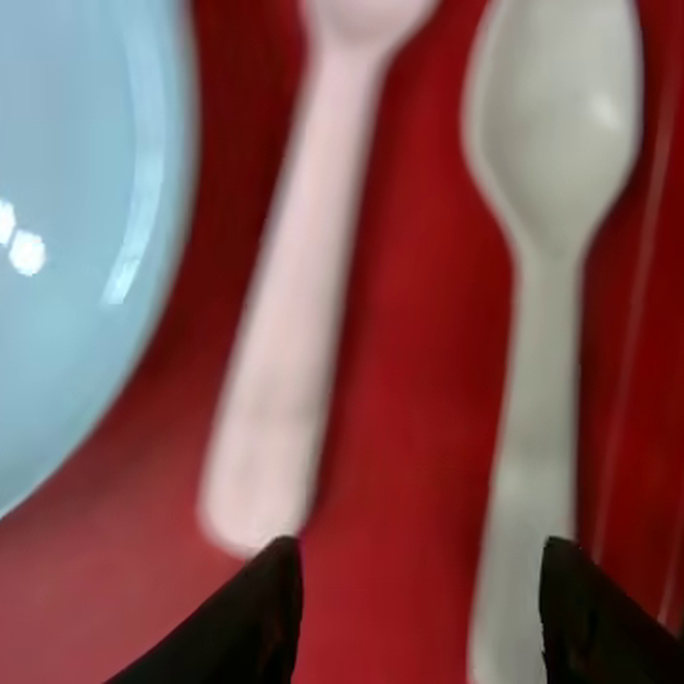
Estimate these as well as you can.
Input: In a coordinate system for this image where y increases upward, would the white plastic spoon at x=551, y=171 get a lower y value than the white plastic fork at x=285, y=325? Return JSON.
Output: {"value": "no"}
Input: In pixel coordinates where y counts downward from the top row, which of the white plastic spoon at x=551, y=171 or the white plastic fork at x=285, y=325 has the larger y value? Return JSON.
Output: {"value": "the white plastic fork"}
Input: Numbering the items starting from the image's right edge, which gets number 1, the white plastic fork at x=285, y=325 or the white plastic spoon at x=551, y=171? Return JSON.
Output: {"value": "the white plastic spoon"}
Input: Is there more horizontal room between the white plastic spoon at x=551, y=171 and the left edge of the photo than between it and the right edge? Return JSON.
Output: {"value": "yes"}
